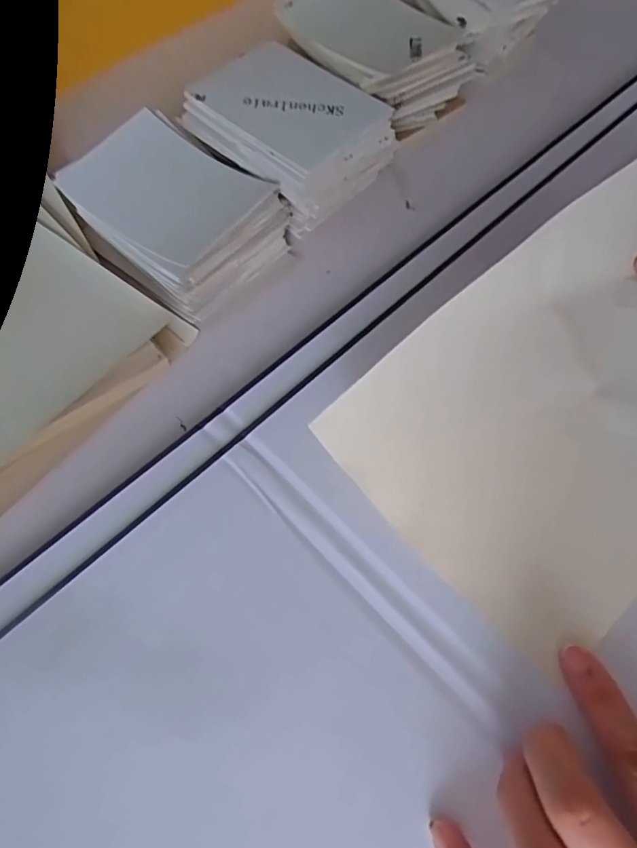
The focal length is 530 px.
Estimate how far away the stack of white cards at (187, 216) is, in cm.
32.9
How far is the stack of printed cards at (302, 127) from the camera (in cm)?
35.0
